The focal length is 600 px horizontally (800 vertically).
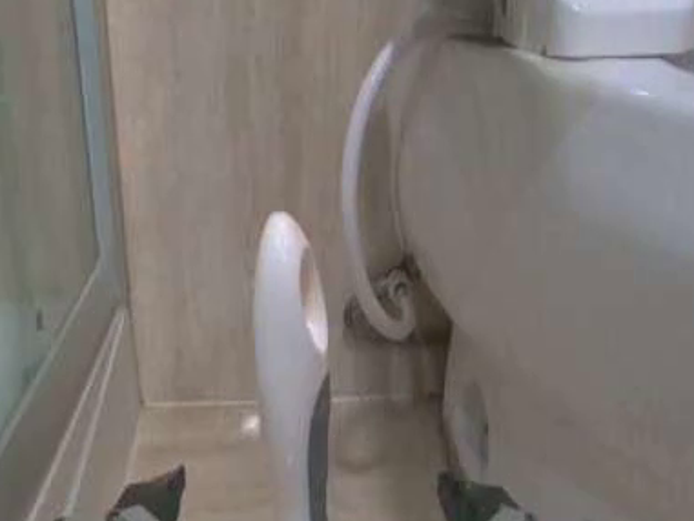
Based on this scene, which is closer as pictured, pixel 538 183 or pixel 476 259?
pixel 538 183

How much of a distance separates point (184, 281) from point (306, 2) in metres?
0.30

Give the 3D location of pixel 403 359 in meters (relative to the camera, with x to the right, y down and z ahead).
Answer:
(0.074, 0.103, 0.820)

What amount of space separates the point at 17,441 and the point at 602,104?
1.606 feet

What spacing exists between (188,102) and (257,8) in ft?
0.39

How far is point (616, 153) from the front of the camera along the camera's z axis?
1.119 feet

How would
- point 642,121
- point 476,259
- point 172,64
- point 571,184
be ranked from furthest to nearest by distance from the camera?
point 172,64, point 476,259, point 571,184, point 642,121

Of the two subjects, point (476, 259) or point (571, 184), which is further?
point (476, 259)

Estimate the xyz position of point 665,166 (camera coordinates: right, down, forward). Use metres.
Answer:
(0.157, -0.034, 0.313)

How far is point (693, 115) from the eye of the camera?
0.978 ft

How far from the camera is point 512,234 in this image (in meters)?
0.45

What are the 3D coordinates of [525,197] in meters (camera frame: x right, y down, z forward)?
(0.122, -0.032, 0.427)

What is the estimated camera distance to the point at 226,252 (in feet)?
2.49

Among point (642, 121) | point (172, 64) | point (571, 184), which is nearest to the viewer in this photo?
point (642, 121)

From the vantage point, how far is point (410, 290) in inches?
30.52

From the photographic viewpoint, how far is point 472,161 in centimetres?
49.8

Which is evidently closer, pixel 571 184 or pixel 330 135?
pixel 571 184

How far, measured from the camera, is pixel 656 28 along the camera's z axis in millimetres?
392

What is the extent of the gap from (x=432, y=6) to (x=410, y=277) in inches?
11.65

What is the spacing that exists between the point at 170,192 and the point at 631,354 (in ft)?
1.82

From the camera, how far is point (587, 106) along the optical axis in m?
0.36

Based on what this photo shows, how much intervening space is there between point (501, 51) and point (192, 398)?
0.54 metres

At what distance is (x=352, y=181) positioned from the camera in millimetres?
561
